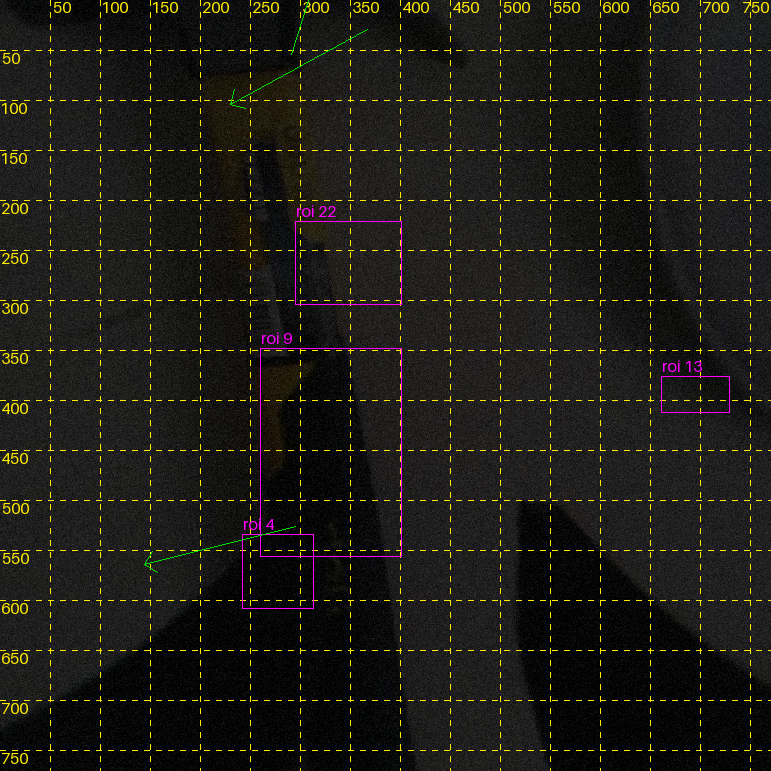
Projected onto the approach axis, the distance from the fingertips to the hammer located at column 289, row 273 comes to 0.09 m.
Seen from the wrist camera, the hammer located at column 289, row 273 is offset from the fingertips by 0.03 m left.
